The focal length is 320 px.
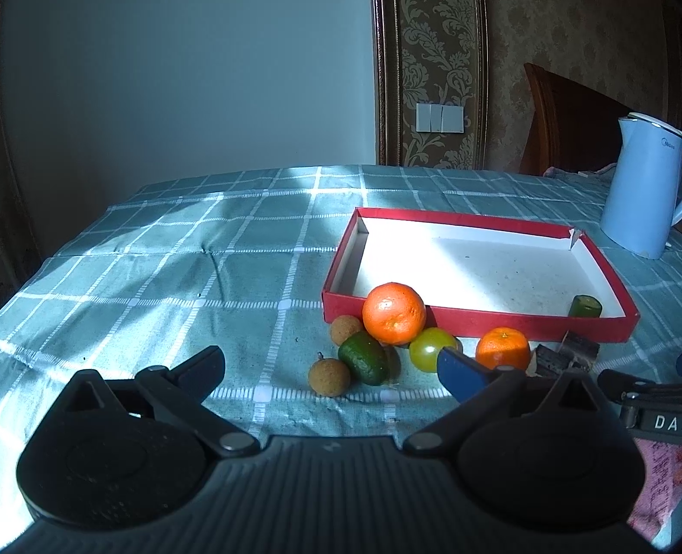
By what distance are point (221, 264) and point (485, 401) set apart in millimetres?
347

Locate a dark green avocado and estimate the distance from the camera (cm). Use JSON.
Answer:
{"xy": [364, 358], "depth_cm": 21.5}

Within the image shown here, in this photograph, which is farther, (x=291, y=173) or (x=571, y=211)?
(x=291, y=173)

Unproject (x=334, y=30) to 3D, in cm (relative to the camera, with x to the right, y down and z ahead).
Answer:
(-1.3, -68.9, 71.1)

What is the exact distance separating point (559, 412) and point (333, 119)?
939mm

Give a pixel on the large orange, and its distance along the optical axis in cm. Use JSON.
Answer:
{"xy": [394, 314], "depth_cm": 21.4}

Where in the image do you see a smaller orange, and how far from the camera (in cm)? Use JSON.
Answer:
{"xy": [502, 347], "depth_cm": 20.4}

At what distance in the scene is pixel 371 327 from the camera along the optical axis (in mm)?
222

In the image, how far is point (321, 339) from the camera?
0.868 ft

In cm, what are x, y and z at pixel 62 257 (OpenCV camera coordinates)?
(-47.4, -3.0, 39.6)

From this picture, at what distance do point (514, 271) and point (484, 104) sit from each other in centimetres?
82.6

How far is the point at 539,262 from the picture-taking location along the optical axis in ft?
1.144

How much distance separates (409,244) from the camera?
0.388 metres

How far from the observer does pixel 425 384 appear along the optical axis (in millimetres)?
223

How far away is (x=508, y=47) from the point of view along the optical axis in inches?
32.53

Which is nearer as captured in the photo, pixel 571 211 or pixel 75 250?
pixel 75 250

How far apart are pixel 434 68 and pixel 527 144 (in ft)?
1.655

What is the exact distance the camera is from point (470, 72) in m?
0.813

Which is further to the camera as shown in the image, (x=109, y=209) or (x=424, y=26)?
(x=424, y=26)

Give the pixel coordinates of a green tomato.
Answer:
(431,349)

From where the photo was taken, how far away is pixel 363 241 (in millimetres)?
398
